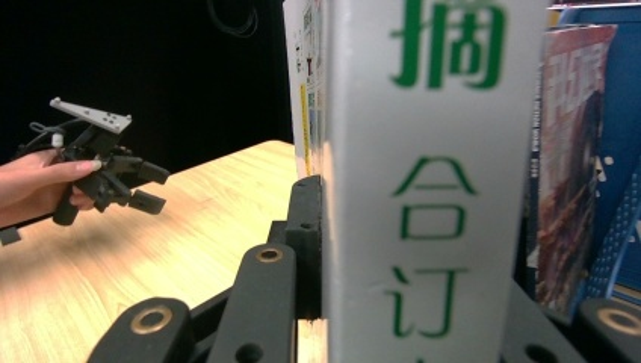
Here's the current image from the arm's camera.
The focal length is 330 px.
Input: is the point at <30, 307> more distant from the lens than the point at <59, 197>
Yes or no?
Output: No.
Input: is the point at <65, 294> more distant from the lens than the point at <73, 74>
Yes or no?
Output: No.
Input: is the point at <576, 185> more distant from the lens than the point at <596, 223>
Yes or no?
Output: No.
Input: From where this photo was taken, how far away is the point at <201, 322>?
Output: 2.6 inches.
Input: Please compute the straight-line distance between the point at <59, 197> and the point at <596, 223>.
Output: 25.0 inches.
